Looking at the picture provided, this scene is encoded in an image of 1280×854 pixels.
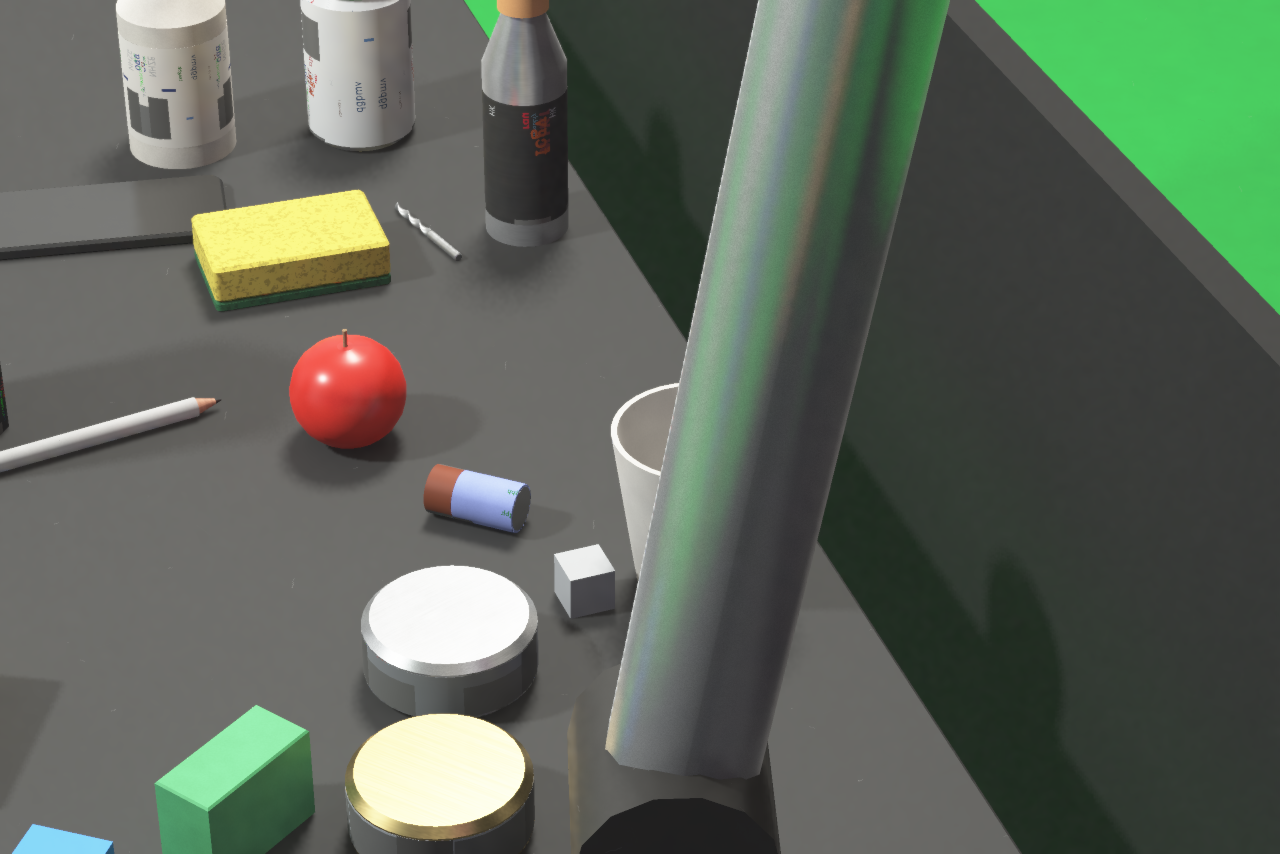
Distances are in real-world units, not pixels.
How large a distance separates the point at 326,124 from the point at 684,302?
0.314 meters

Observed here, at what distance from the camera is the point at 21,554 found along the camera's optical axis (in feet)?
5.045

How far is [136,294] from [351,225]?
0.131 m

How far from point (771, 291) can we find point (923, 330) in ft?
1.941

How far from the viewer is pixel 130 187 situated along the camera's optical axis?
1.835 meters

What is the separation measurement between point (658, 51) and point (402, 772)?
31.55 inches

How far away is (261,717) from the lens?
1353 mm

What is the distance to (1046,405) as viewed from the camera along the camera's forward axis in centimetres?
150.8

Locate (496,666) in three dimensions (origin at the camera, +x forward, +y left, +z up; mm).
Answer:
(1415, 68, -113)

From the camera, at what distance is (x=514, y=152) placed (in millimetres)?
1759

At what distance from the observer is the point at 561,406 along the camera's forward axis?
1653mm

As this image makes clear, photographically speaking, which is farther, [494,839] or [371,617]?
[371,617]

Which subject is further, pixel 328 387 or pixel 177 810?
pixel 328 387

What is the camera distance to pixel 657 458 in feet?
4.990

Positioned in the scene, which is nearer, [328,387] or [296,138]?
[328,387]

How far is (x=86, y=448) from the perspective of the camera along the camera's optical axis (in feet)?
5.305

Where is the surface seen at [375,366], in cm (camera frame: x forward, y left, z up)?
(159.0, 14.0, 3.2)
